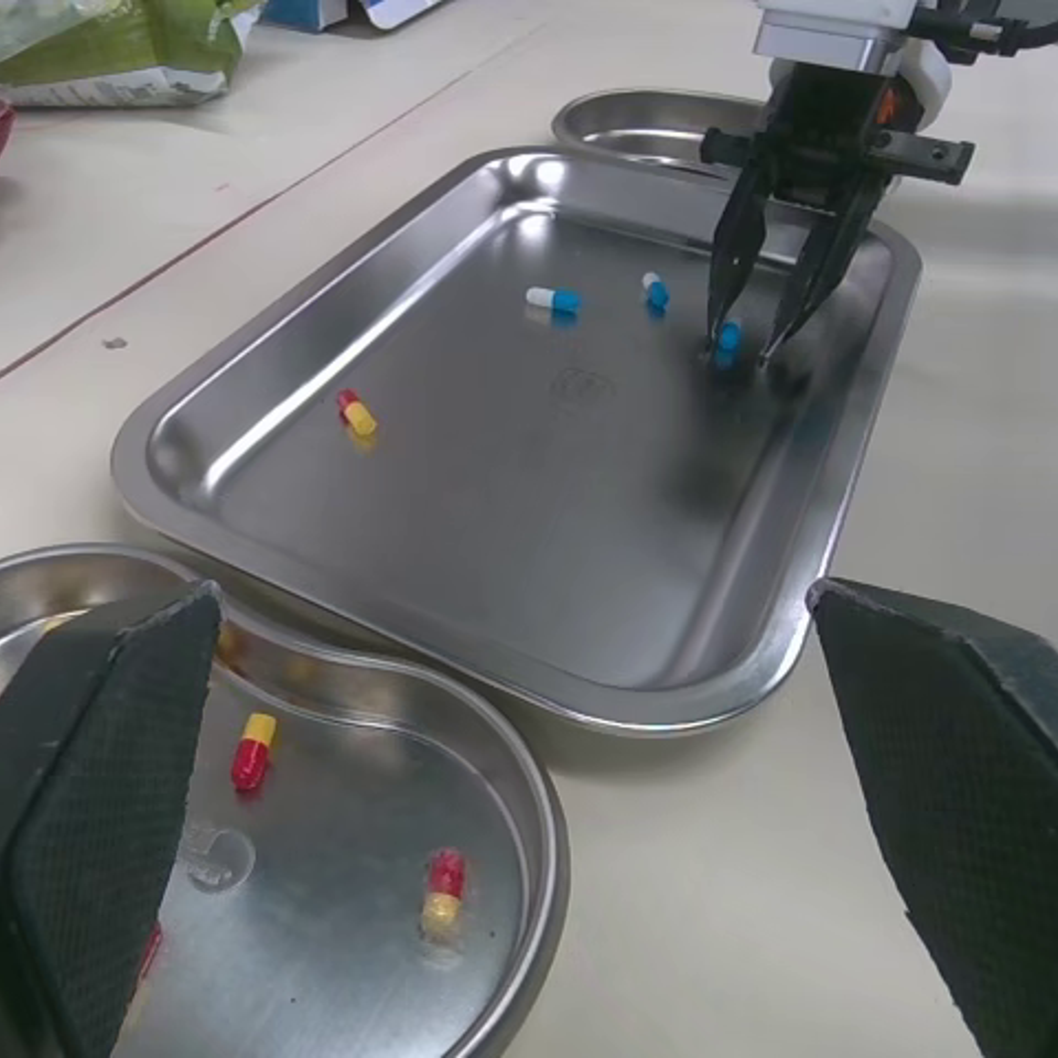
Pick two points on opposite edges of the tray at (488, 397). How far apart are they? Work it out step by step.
True size ~ 20.8 cm
Opposite edges: (254, 322), (844, 511)
Size in the image = sqrt((844 - 254)**2 + (511 - 322)**2) = 620 px
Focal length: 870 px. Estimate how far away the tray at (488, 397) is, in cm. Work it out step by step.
Depth = focal length * true size / size in the image = 870 * 20.8 / 620 = 29.2 cm
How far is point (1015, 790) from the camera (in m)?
0.066
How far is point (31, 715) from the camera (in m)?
0.067
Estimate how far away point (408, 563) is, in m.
0.261
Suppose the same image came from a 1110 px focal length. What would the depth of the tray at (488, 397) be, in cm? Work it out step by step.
Depth = focal length * true size / size in the image = 1110 * 20.8 / 620 = 37.2 cm
